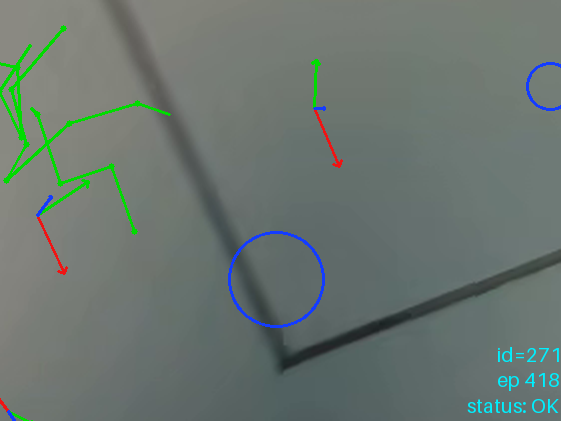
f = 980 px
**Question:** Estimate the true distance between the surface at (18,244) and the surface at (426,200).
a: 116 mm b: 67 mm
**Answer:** a

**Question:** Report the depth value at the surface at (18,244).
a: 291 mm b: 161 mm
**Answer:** a

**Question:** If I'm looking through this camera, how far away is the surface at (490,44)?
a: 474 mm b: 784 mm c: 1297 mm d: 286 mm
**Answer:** d

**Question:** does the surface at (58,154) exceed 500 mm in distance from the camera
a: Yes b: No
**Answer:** b

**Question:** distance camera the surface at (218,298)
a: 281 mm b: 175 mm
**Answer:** a

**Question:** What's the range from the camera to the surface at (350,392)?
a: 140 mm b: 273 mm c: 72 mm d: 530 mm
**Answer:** b

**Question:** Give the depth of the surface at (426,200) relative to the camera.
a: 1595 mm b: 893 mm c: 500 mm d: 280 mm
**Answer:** d

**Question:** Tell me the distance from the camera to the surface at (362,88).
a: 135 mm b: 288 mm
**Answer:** b

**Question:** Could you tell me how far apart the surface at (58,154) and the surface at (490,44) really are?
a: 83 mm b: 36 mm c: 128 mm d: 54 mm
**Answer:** c

